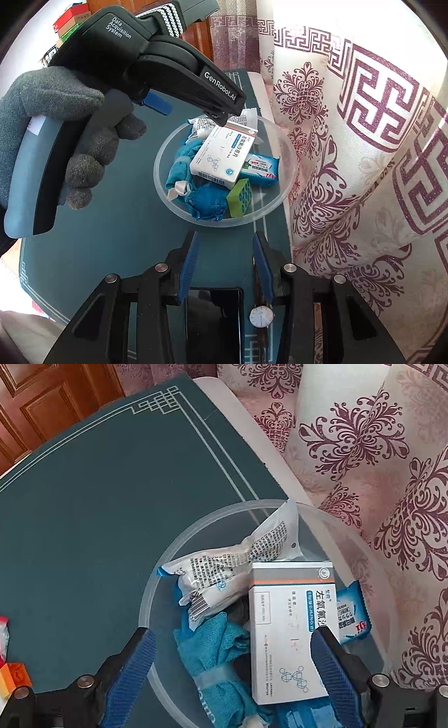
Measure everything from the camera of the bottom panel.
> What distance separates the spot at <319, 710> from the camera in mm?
144 millimetres
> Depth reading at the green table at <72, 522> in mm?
268 millimetres
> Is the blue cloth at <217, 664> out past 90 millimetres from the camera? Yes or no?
Yes
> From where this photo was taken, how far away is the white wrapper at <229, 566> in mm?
190 millimetres
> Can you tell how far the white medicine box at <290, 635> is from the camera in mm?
156 millimetres
